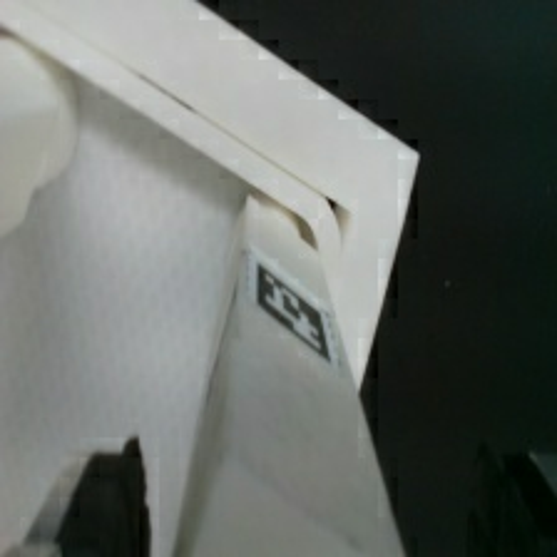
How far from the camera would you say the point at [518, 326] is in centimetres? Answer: 19.6
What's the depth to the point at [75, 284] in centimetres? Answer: 18.0
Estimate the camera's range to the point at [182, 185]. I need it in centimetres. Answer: 17.5
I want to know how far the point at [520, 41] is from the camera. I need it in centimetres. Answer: 17.4
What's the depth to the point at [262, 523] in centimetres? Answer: 5.4
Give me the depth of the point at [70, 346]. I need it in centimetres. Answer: 18.5
